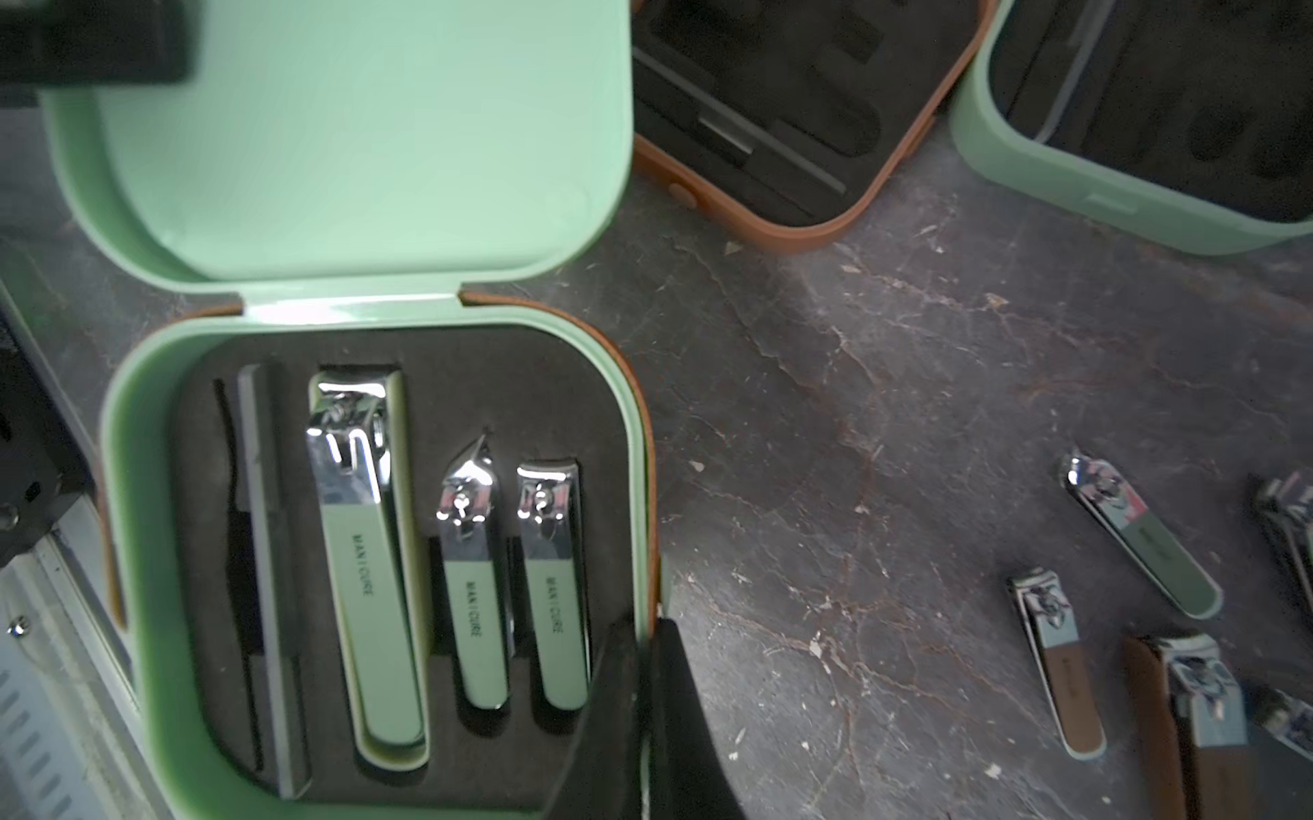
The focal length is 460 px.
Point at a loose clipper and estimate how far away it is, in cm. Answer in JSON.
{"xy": [1058, 668], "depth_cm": 14.3}
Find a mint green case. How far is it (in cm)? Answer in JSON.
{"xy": [369, 176], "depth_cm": 8.7}
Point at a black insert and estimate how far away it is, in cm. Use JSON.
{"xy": [568, 397], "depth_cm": 9.2}
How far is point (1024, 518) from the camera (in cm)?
15.5
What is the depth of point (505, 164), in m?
0.086
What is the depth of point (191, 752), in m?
0.095
